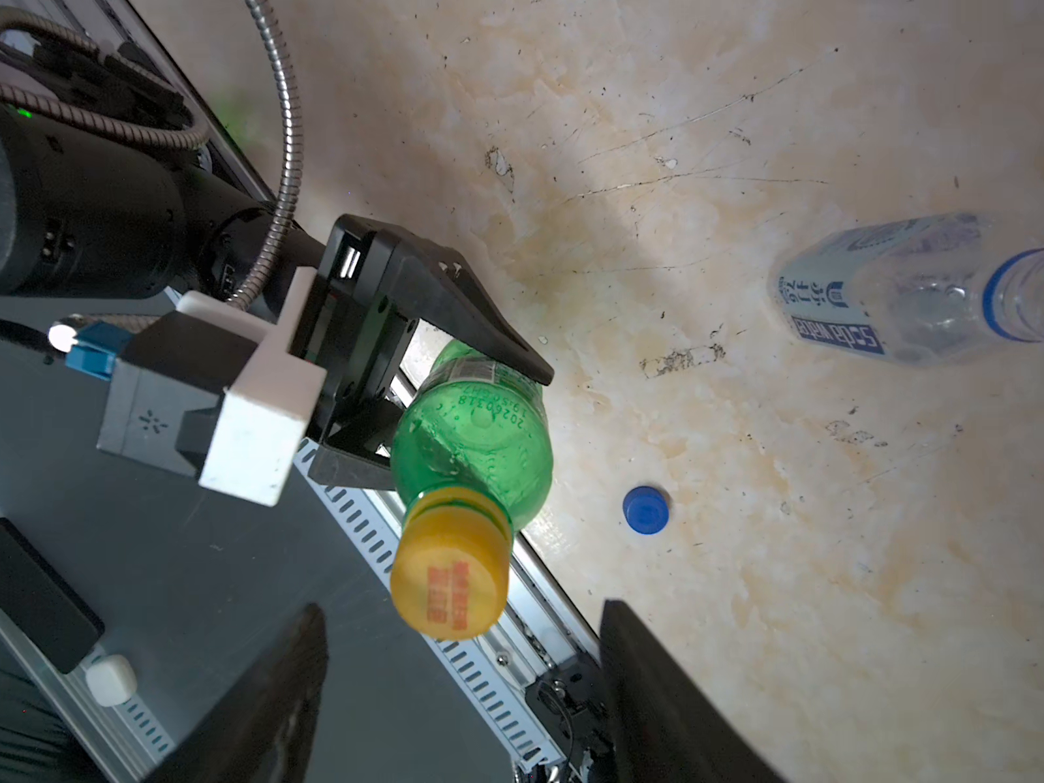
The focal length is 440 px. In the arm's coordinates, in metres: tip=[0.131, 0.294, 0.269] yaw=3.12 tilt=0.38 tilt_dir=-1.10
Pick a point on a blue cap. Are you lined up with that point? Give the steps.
Blue cap: at (645, 509)
Going straight down, the gripper lands at: (473, 609)
Gap right in the image ≈ 0.091 m
Gap up in the image ≈ -0.067 m (as if seen from straight overhead; perspective puts the point's pixel above the landing spot)
Image right, in the arm's axes = (cos(yaw), sin(yaw)) = (cos(3.12), sin(3.12)) = (-1.000, 0.022)
Image up, in the arm's axes = (-sin(yaw), cos(yaw)) = (-0.022, -1.000)
Move = gap right × image right + gap up × image up = 0.091 × (-1.000, 0.022) + (-0.067) × (-0.022, -1.000) = (-0.090, 0.069) m
New position = tip + move = (0.131, 0.294) + (-0.090, 0.069) = (0.041, 0.363) m
Length of the move = √((-0.090)² + 0.069²) = 0.113 m
Lined up (within 0.02 m)? 0.113 ≥ 0.02, so no
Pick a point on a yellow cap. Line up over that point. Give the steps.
Yellow cap: at (450, 575)
Going straight down, the gripper lands at: (473, 609)
Gap right in the image ≈ -0.005 m
Gap up in the image ≈ 0.008 m
Image right, in the arm's axes = (cos(yaw), sin(yaw)) = (cos(3.12), sin(3.12)) = (-1.000, 0.022)
Image up, in the arm's axes = (-sin(yaw), cos(yaw)) = (-0.022, -1.000)
Move = gap right × image right + gap up × image up = -0.005 × (-1.000, 0.022) + 0.008 × (-0.022, -1.000) = (0.005, -0.008) m
New position = tip + move = (0.131, 0.294) + (0.005, -0.008) = (0.136, 0.286) m
Length of the move = √(0.005² + (-0.008)²) = 0.009 m
Lined up before moving (within 0.02 m)? 0.009 < 0.02, so yes
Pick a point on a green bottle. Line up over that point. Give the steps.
Green bottle: at (472, 435)
Going straight down, the gripper lands at: (473, 609)
Gap right in the image ≈ -0.010 m
Gap up in the image ≈ 0.028 m
Image right, in the arm's axes = (cos(yaw), sin(yaw)) = (cos(3.12), sin(3.12)) = (-1.000, 0.022)
Image up, in the arm's axes = (-sin(yaw), cos(yaw)) = (-0.022, -1.000)
Move = gap right × image right + gap up × image up = -0.010 × (-1.000, 0.022) + 0.028 × (-0.022, -1.000) = (0.009, -0.028) m
New position = tip + move = (0.131, 0.294) + (0.009, -0.028) = (0.140, 0.266) m
Length of the move = √(0.009² + (-0.028)²) = 0.029 m
Lined up before moving (within 0.02 m)? 0.029 ≥ 0.02, so no
